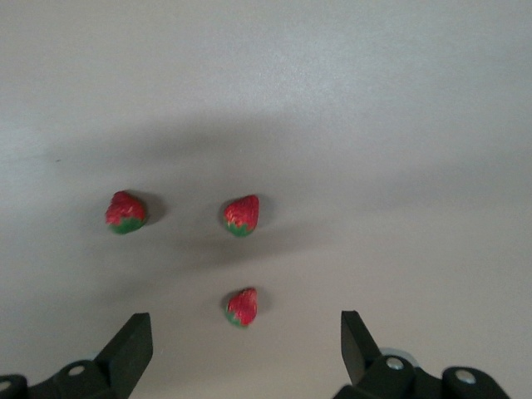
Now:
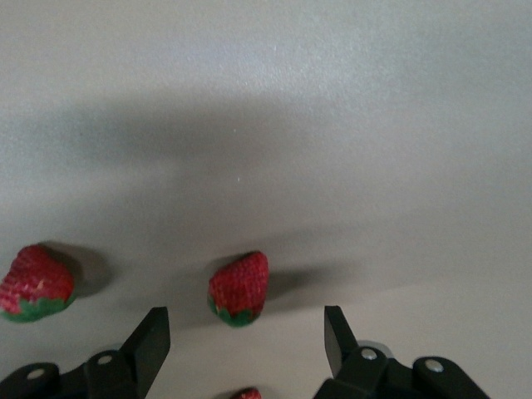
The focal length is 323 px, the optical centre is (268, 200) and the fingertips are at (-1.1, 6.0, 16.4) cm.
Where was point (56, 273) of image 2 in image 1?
[137, 205]
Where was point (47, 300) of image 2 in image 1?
[134, 218]
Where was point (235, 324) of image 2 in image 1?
[238, 235]
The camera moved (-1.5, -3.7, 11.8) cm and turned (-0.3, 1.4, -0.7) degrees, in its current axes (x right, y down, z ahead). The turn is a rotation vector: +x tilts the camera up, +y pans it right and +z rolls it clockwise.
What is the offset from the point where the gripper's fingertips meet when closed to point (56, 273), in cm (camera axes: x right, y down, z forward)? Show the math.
In image 1: (137, 205)
Lens distortion: small
Corrected for the turn = (137, 205) rotated by (0.3, -1.4, 0.7) degrees = (128, 202)
Disparity in x = 128 - 56 = 72 px
Pixels from centre = 128 - 268 = -140 px
Depth = (focal length · move right - pixels from centre · move ahead) / disparity = (323 · (-1.5) - (-140) · 11.8) / 72 = (-484.5 - (-1652)) / 72 = 1167.5 / 72 = 16.2 cm
Right of the camera = (x - centre x) · depth / focal length = (56 - 268) · 16.2 / 323 = -10.6 cm
Down from the camera = (y - centre y) · depth / focal length = (273 - 200) · 16.2 / 323 = 3.7 cm
From the fingertips = (right, down, depth) - fingertips = (-10.6, 3.7, 16.2) - (-1.1, 6.0, 16.4) = (-9.5, -2.3, -0.2) cm
Would closing now pinch that exact spot? no
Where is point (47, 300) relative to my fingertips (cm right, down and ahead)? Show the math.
In image 1: (134, 218)
Lens distortion: small
Corrected for the turn = (134, 218) rotated by (0.3, -1.4, 0.7) degrees = (124, 215)
Disparity in y = 215 - 300 = -85 px
Pixels from centre = 215 - 200 = 15 px
Depth = (focal length · move down - pixels from centre · move ahead) / disparity = (323 · (-3.7) - 15 · 11.8) / (-85) = (-1195.1 - 177) / (-85) = -1372.1 / (-85) = 16.1 cm
Right of the camera = (x - centre x) · depth / focal length = (47 - 268) · 16.1 / 323 = -11.0 cm
Down from the camera = (y - centre y) · depth / focal length = (300 - 200) · 16.1 / 323 = 5.0 cm
From the fingertips = (right, down, depth) - fingertips = (-11.0, 5.0, 16.1) - (-1.1, 6.0, 16.4) = (-9.9, -1.0, -0.3) cm
Would closing now pinch that exact spot? no
